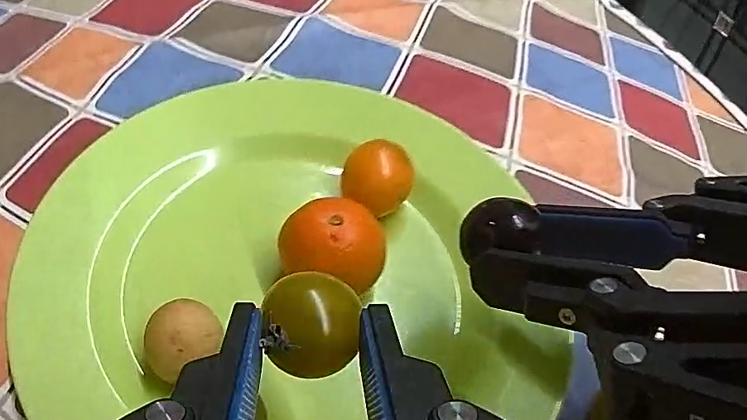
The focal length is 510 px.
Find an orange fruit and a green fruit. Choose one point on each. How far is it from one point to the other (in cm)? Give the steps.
Orange fruit: pixel (336, 238), depth ≈ 17.5 cm
Green fruit: pixel (313, 312), depth ≈ 11.8 cm
Offset in the image plane ≈ 1.5 cm
Depth offset = 17.5 − 11.8 = 5.7 cm
Distance = √(offset in the image plane² + depth offset²) = √(1.5² + 5.7²) = 5.9 cm
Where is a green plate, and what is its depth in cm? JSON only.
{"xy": [180, 204], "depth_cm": 21.7}
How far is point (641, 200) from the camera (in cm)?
24.7
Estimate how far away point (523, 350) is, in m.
0.17
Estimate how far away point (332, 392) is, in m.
0.17
